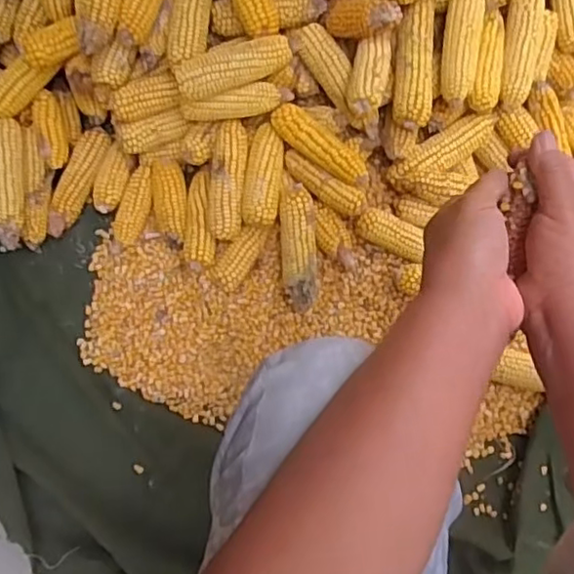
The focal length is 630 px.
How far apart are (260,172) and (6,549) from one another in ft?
1.79

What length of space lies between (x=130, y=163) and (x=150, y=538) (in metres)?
0.48

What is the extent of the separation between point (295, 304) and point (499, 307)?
471mm

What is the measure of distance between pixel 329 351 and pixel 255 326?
440mm

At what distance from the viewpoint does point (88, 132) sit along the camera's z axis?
88.4 cm

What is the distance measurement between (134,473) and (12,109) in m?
0.49

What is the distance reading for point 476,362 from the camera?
1.125ft

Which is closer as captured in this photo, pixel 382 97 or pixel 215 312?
pixel 382 97

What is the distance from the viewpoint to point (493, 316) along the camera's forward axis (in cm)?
35.5

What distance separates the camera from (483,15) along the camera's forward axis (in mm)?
773

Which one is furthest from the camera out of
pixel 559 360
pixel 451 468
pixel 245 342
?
pixel 245 342

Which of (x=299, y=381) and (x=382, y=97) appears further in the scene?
(x=382, y=97)

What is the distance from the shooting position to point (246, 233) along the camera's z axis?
824 mm

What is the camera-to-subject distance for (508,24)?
0.78m

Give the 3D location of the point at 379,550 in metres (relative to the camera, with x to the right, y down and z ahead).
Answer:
(0.043, 0.122, 0.291)

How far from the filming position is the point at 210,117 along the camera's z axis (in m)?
0.82

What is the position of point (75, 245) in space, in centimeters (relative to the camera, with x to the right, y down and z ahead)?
(-28.4, -5.6, 86.9)

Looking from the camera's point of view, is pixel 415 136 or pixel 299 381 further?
pixel 415 136

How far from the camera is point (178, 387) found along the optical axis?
824 mm

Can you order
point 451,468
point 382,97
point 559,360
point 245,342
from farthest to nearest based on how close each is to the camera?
point 245,342 > point 382,97 > point 559,360 > point 451,468

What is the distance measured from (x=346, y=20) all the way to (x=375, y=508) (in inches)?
24.84

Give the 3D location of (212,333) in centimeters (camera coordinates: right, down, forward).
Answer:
(-9.6, 6.0, 82.8)

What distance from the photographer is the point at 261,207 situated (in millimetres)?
788
